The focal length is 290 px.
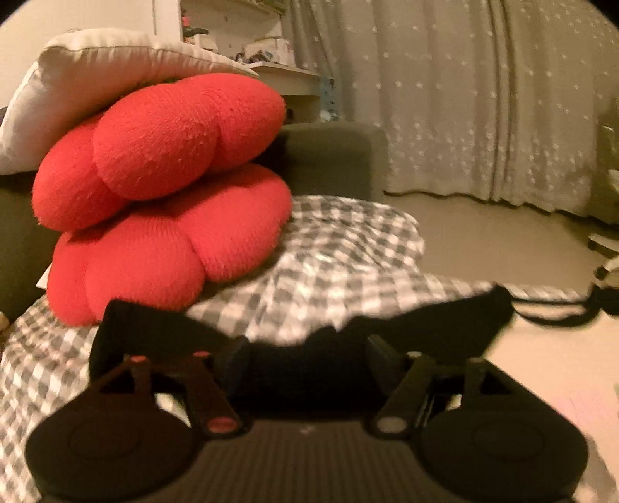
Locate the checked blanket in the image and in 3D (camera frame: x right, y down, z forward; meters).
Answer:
(329,271), at (0.024, -0.002, 0.308)

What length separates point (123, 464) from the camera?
4.2 cm

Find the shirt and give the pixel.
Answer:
(557, 372)

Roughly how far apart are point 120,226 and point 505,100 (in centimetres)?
172.6

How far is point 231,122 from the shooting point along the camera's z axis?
0.817 ft

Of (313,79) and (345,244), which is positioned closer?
(345,244)

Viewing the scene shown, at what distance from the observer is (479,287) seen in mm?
264

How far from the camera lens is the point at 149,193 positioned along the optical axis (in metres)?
0.24

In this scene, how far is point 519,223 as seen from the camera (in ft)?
4.05

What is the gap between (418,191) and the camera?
1.64 metres

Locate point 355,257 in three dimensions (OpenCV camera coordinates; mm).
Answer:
(60, -19, 354)

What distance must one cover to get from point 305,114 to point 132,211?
1.46 m

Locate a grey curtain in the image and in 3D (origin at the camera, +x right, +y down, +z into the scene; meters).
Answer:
(464, 97), at (0.855, -0.953, 1.179)

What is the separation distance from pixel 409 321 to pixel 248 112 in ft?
0.82

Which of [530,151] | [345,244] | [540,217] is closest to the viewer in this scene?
[345,244]

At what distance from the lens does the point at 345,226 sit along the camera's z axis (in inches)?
16.42

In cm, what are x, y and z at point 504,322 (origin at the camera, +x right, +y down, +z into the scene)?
(16.3, 4.0, 19.6)

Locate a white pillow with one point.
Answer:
[89, 77]

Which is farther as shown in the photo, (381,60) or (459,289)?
(381,60)

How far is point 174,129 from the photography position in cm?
20.8

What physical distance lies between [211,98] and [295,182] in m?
0.23
